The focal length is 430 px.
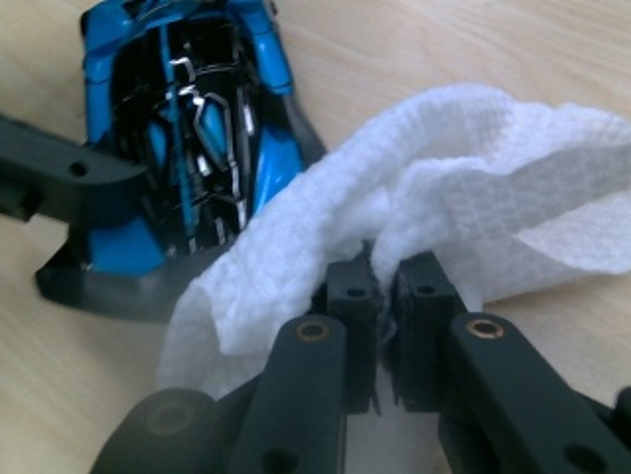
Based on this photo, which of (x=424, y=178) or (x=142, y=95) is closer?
(x=424, y=178)

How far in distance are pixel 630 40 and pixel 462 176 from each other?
116 millimetres

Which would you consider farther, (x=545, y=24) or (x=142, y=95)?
(x=545, y=24)

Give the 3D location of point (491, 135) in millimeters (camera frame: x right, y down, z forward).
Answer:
(40, -23, 94)

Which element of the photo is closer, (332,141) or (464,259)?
(464,259)

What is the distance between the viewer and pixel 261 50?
0.426 feet

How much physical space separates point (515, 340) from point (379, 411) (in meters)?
0.033

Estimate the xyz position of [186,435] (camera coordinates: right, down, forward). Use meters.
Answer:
(-0.014, 0.021, 0.047)

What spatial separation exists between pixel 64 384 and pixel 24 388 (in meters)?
0.011

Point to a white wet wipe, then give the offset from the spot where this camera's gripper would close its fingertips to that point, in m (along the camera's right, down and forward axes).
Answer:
(430, 208), offset (0.008, -0.012, -0.031)

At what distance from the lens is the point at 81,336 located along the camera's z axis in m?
0.121

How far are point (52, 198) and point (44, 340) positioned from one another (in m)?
0.056

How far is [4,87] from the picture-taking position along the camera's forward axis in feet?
0.590

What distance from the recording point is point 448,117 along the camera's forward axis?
0.295 feet

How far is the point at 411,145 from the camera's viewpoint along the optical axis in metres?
0.085

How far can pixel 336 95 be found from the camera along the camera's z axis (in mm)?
150

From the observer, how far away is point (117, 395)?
0.111 meters

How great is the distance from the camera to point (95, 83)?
0.133 m
